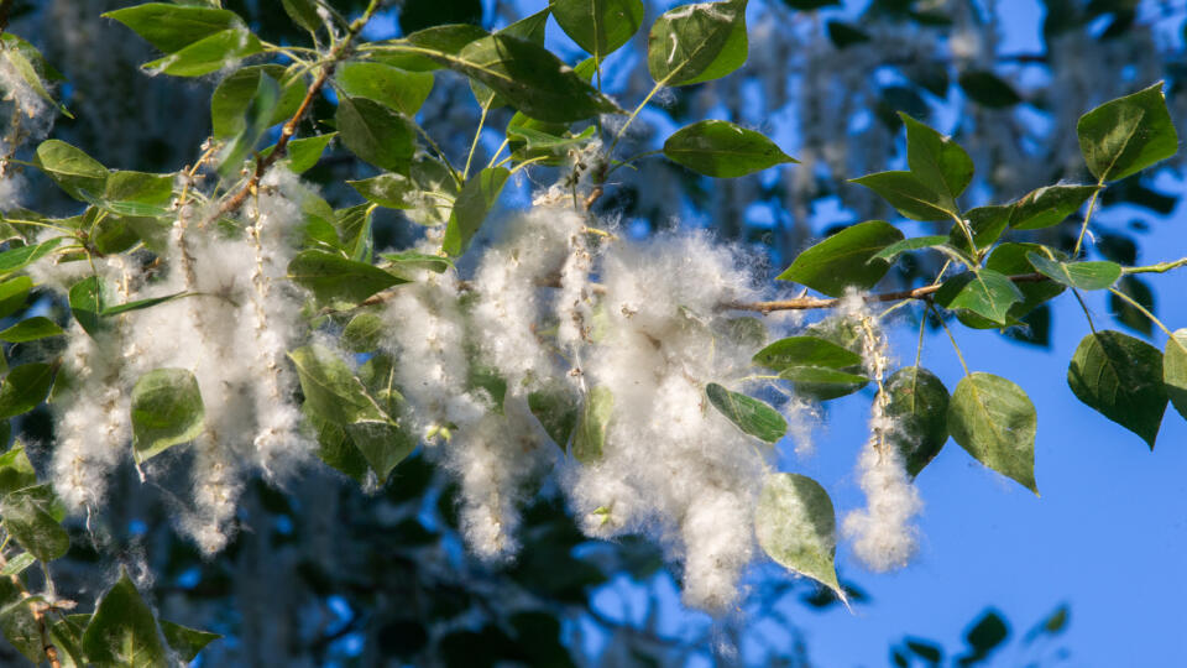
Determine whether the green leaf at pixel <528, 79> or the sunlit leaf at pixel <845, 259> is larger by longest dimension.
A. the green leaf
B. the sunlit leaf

A

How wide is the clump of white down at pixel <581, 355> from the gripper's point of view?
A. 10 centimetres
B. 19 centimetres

B

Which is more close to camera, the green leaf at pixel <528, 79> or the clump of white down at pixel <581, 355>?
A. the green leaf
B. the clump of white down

A

